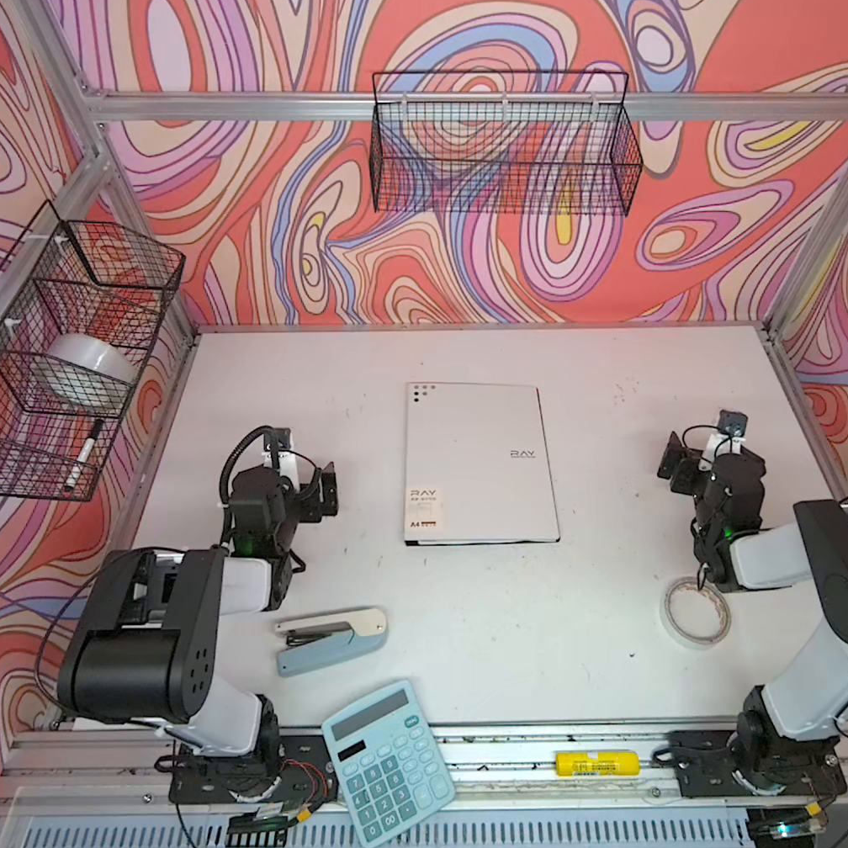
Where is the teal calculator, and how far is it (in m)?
(391, 771), 0.726 m
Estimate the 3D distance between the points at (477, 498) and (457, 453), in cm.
9.2
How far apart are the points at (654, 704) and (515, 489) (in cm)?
35.3
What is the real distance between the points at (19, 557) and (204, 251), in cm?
58.5
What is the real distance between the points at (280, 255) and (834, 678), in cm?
103.0
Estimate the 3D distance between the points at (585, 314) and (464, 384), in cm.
31.9
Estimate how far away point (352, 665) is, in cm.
82.7
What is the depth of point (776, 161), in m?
1.024
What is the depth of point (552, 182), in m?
1.052
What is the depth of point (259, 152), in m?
0.994
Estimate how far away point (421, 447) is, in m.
1.036
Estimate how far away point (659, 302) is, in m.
1.254
